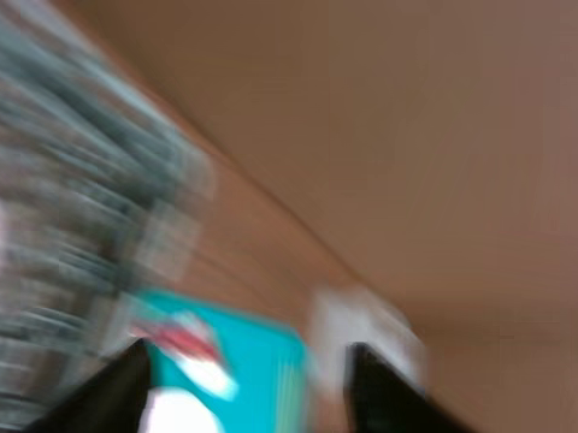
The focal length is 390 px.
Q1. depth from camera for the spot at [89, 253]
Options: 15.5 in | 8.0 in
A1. 15.5 in

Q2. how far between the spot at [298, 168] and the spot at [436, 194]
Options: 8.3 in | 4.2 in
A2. 8.3 in

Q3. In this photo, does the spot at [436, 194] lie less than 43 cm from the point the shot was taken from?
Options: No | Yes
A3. No

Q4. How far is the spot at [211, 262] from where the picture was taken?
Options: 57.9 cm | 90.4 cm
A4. 57.9 cm

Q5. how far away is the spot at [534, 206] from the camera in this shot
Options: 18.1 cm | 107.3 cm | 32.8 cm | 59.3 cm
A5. 59.3 cm

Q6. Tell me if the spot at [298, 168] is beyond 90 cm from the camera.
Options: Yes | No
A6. No

